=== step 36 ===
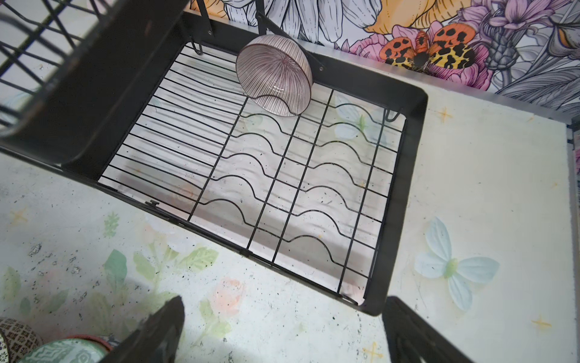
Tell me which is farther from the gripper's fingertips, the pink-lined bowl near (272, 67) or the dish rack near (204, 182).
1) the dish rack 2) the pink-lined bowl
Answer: 2)
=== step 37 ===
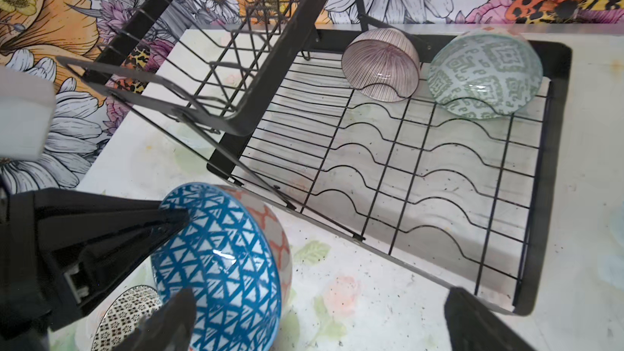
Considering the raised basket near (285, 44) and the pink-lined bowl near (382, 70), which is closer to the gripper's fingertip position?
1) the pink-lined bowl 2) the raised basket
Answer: 2)
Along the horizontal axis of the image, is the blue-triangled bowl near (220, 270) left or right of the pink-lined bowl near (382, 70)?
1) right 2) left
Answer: 2)
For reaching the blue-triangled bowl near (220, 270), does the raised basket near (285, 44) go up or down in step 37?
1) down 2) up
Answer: 1)
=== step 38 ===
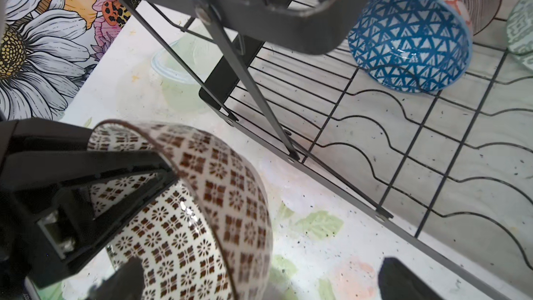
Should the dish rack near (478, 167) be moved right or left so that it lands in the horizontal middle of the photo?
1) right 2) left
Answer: 2)
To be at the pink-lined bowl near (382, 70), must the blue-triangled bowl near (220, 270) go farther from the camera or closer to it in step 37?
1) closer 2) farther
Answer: 2)
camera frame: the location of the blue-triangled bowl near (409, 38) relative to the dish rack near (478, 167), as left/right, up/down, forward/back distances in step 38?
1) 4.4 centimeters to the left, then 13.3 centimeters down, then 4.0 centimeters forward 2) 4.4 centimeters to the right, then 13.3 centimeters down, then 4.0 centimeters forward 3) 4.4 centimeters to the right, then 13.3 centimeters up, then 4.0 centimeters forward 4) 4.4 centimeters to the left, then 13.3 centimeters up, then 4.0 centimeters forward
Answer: 4)
